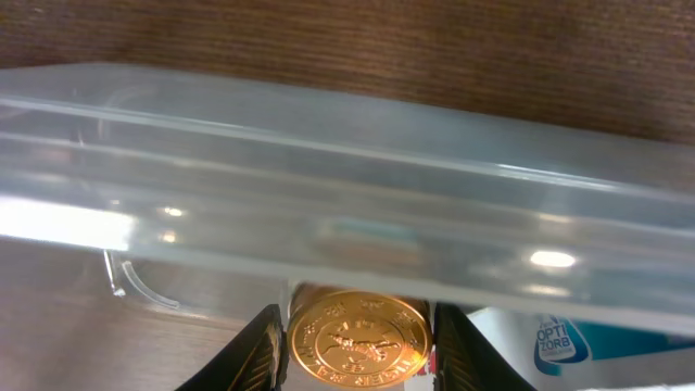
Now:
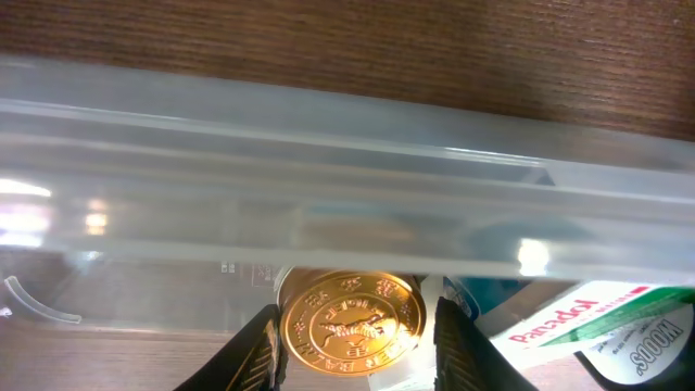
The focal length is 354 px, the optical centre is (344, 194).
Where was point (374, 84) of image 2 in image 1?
[480, 99]
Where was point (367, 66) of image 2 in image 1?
[476, 82]
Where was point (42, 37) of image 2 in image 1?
[179, 51]
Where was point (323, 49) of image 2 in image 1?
[432, 64]
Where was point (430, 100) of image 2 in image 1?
[537, 117]
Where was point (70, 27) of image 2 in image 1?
[202, 42]
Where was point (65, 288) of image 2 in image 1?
[169, 276]
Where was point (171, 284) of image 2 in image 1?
[261, 281]
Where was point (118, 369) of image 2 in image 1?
[205, 355]
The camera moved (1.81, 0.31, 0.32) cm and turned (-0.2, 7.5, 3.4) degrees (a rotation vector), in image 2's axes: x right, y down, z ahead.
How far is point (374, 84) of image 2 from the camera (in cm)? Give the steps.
Same point in image 1: (480, 99)
Lens distortion: small
Corrected for the turn = (480, 99) rotated by (0.2, -7.5, -3.4) degrees = (424, 95)
Shift in x = 424 - 374 = 50 px
Pixels from centre = 424 - 344 = 80 px
Depth = (focal length * move right - pixels from centre * move ahead) / shift = (354 * 1.81 - 80 * 0.32) / 50 = (640.74 - 25.6) / 50 = 615.14 / 50 = 12.3 cm
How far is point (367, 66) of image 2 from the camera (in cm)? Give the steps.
Same point in image 1: (476, 82)
Lens distortion: small
Corrected for the turn = (476, 82) rotated by (0.2, -7.5, -3.4) degrees = (419, 79)
Shift in x = 419 - 367 = 52 px
Pixels from centre = 419 - 344 = 75 px
Depth = (focal length * move right - pixels from centre * move ahead) / shift = (354 * 1.81 - 75 * 0.32) / 52 = (640.74 - 24) / 52 = 616.74 / 52 = 11.9 cm
